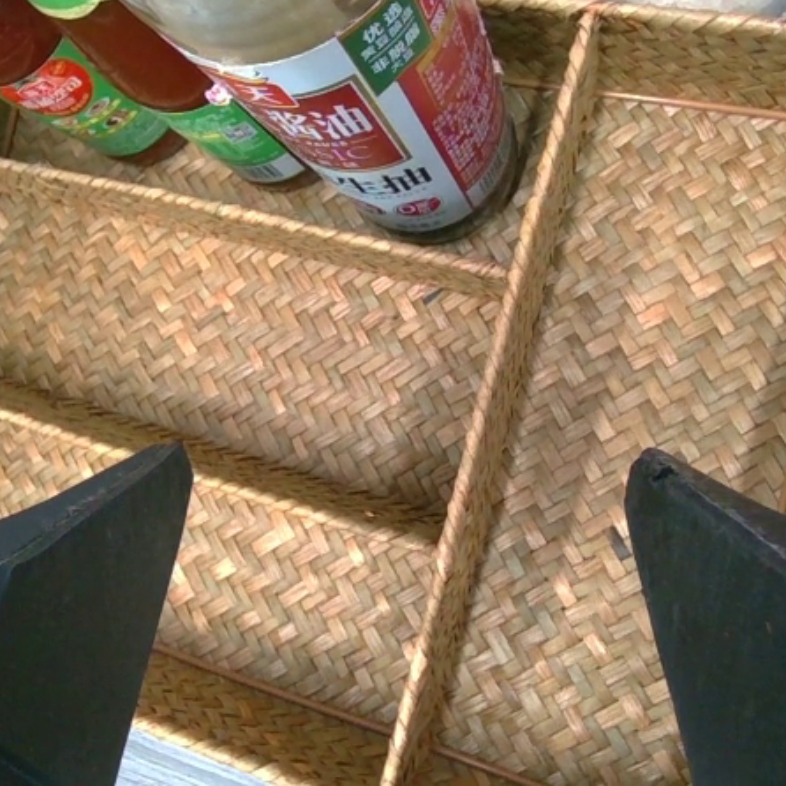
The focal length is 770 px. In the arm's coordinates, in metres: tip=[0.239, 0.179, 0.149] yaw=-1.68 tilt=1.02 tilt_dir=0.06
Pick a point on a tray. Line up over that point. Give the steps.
Tray: at (416, 397)
Going straight down, the gripper lands at: (472, 465)
Offset right in the image ≈ -0.032 m
Offset up in the image ≈ 0.026 m
Image right, in the arm's axes = (cos(yaw), sin(yaw)) = (cos(-1.68), sin(-1.68)) = (-0.109, -0.994)
Image up, in the arm's axes = (-sin(yaw), cos(yaw)) = (0.994, -0.109)
Move = offset right × image right + offset up × image up = -0.032 × (-0.109, -0.994) + 0.026 × (0.994, -0.109) = (0.029, 0.029) m
Target = tip + move = (0.239, 0.179) + (0.029, 0.029) = (0.268, 0.208) m
Distance to move = √(0.029² + 0.029²) = 0.041 m
Lined up already (within 0.02 m)? 0.041 ≥ 0.02, so no
